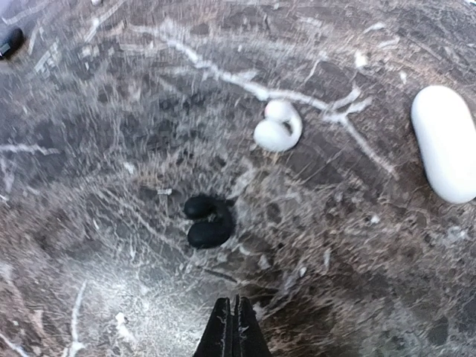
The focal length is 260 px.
Ranking the objects by how close they appear to the image's bottom edge, closest first, does the black earbud at (205,234) rank above the white C-shaped earbud at (271,135)?

yes

Rotate this image 180 degrees: would the black earbud at (205,234) then appear higher than the white C-shaped earbud at (271,135)?

yes

